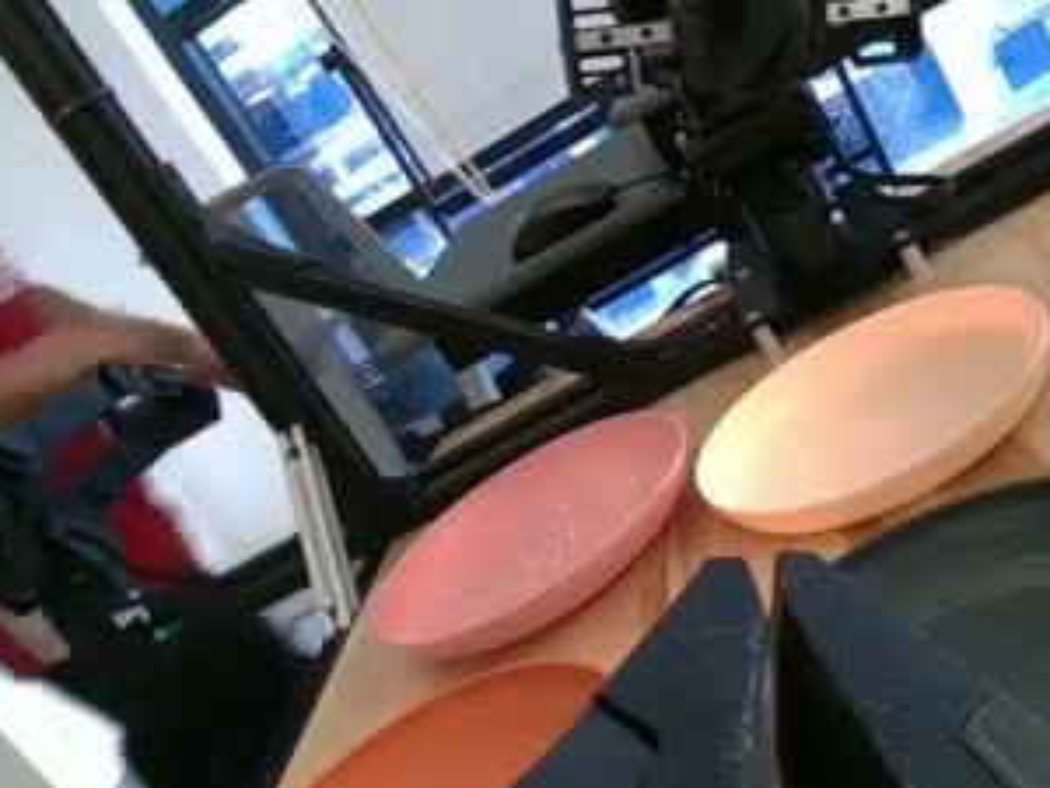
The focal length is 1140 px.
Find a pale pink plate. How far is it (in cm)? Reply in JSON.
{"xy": [554, 523], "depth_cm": 68.3}
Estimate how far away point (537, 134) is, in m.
3.33
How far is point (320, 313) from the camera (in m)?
0.81
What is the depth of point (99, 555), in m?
0.86
